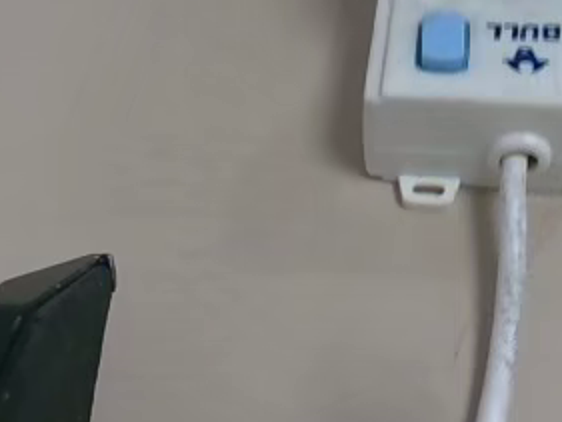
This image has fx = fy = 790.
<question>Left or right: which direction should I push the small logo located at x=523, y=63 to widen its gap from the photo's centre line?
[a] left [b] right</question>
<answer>[b]</answer>
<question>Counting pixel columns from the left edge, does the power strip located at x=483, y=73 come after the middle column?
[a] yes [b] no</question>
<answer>[a]</answer>
